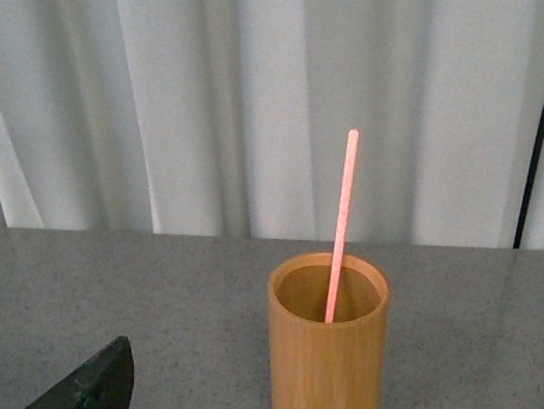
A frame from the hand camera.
Prompt: What's the distance from my viewpoint to the spot at pixel x=420, y=196 (centimeters)?
Response: 63.2cm

Prompt: Please give distance of the spot at pixel x=295, y=321 from the spot at pixel x=71, y=286. [centimeters]
Response: 35.3cm

Prompt: Am I right that the spot at pixel x=295, y=321 is closer to the camera than the spot at pixel x=373, y=13, or not?
Response: yes

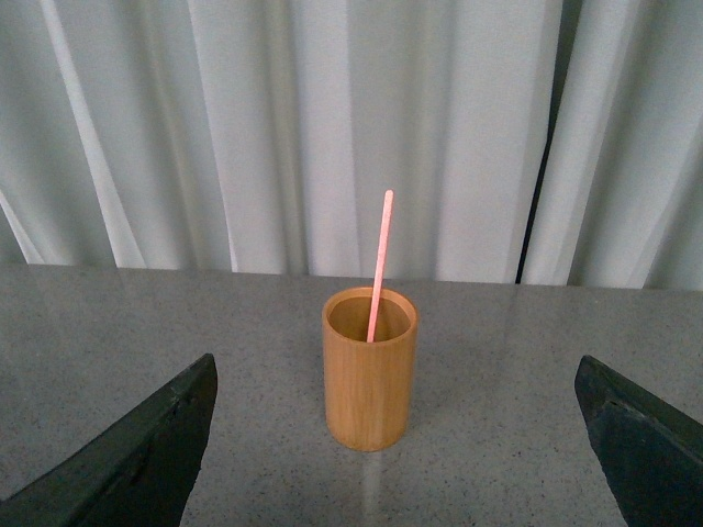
Prompt: What's the distance from my viewpoint to the spot at pixel x=600, y=395 (centimeters)?
Response: 9.0cm

Prompt: Please give distance of the spot at pixel x=222, y=450 from the spot at pixel x=3, y=296. [centimeters]
Response: 47.4cm

